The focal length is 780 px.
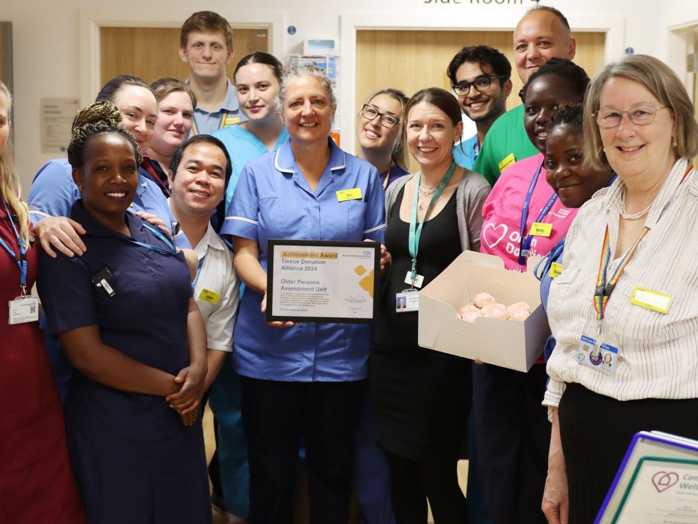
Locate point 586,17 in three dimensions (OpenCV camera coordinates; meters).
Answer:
(1.58, -1.62, 5.13)

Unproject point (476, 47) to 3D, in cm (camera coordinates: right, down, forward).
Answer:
(52, -87, 315)

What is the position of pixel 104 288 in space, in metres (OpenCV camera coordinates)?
(-0.62, 0.07, 1.98)

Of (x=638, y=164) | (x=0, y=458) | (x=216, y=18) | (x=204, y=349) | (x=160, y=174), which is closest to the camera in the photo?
(x=638, y=164)

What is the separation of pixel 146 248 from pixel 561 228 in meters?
1.11

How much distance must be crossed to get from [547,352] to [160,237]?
1.11 metres

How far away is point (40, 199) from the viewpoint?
225cm

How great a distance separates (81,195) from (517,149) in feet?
4.64

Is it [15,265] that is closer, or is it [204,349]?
[15,265]

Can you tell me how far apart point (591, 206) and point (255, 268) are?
1.19 metres

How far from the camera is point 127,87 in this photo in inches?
105

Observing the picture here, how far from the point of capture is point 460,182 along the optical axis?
2.48 metres

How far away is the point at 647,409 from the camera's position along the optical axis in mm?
1457

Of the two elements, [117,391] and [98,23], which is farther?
[98,23]

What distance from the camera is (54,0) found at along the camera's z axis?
5123mm

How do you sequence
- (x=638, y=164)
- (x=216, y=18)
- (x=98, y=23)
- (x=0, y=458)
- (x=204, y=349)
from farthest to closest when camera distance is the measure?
(x=98, y=23), (x=216, y=18), (x=204, y=349), (x=0, y=458), (x=638, y=164)

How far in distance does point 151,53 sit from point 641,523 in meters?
4.82

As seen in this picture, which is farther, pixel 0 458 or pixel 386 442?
pixel 386 442

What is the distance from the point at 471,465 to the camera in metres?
2.76

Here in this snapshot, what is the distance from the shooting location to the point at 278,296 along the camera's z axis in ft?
7.79

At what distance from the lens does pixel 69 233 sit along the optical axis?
6.44 feet

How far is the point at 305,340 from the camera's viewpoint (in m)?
2.53

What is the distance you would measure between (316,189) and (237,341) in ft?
1.89
